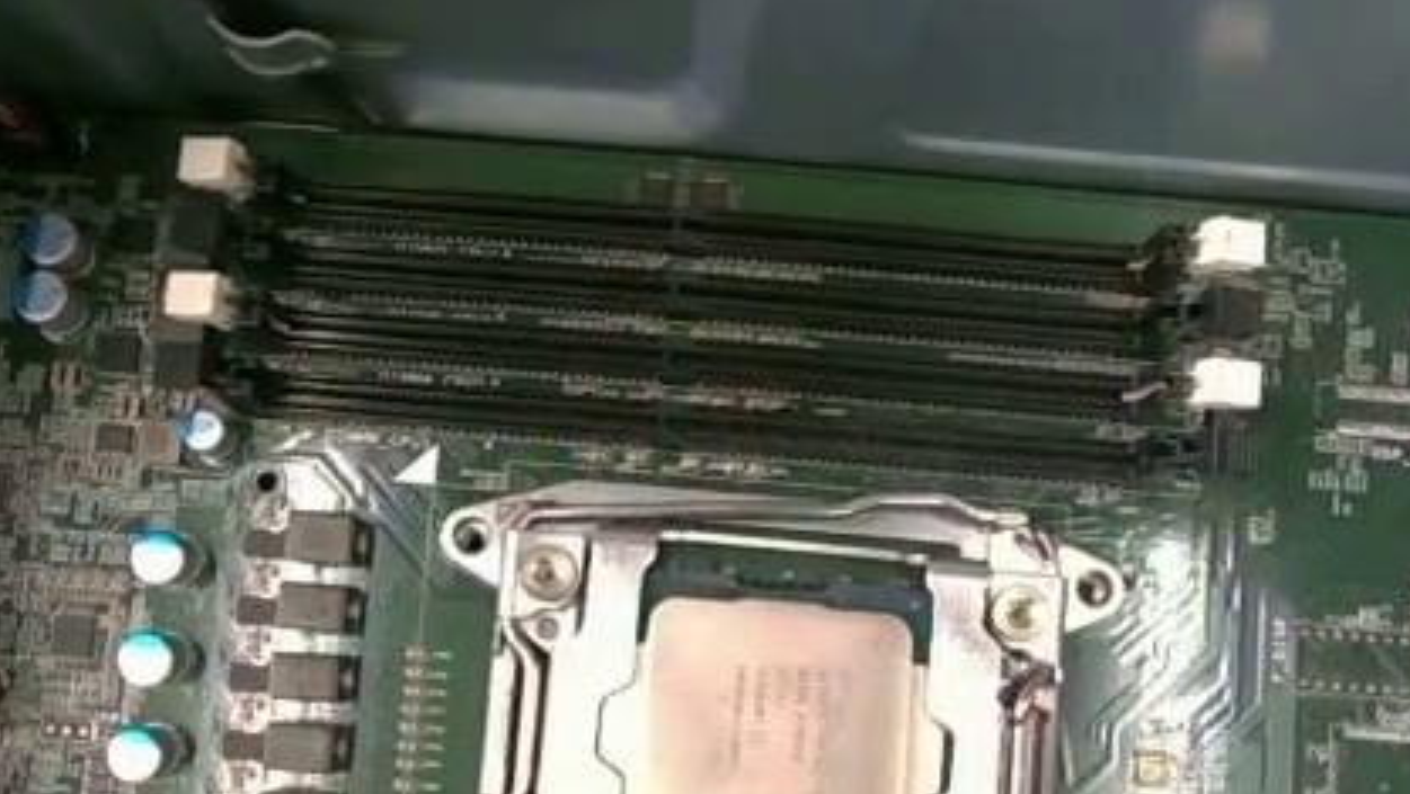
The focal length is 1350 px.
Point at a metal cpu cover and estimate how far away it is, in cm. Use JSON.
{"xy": [759, 788], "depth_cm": 19.1}
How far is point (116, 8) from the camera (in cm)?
18.2
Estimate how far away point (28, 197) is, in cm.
21.0
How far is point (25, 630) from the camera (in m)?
0.202
